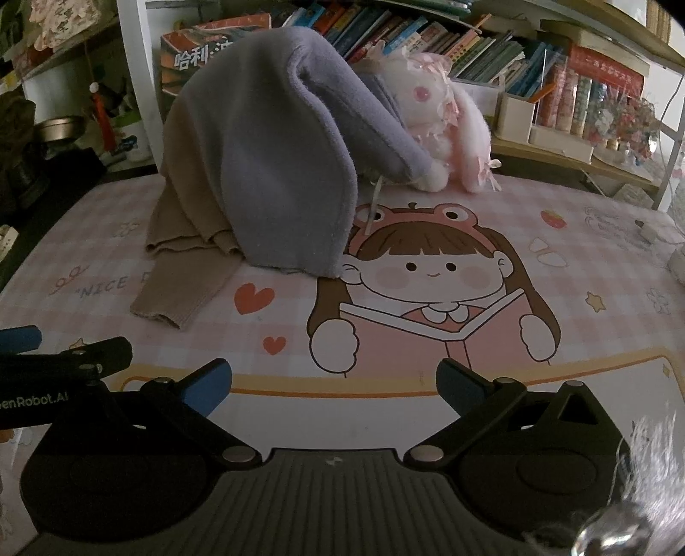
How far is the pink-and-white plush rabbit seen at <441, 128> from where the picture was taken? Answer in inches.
Approx. 12.1 inches
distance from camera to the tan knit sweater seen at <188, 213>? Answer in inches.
Approx. 12.2 inches
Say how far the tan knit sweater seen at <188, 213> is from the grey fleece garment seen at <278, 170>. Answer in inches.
Approx. 5.5 inches
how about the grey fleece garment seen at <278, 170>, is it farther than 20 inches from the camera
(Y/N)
N
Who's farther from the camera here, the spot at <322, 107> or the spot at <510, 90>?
The spot at <510, 90>
